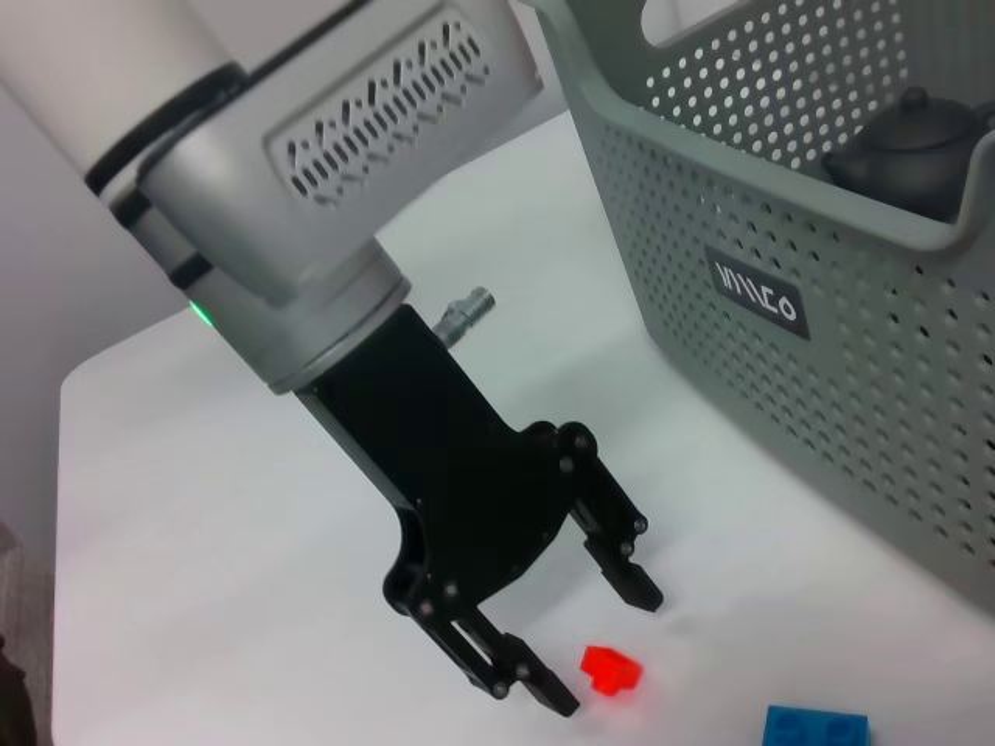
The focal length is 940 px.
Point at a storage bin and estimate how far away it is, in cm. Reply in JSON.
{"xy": [871, 375], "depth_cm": 28.9}
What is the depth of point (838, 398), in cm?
31.5
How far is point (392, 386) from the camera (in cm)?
27.3
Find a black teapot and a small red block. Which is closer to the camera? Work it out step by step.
Black teapot: at (918, 148), depth ≈ 46.8 cm
Small red block: at (610, 670), depth ≈ 34.7 cm
Depths: 34.7 < 46.8
Answer: small red block
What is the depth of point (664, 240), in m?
0.386
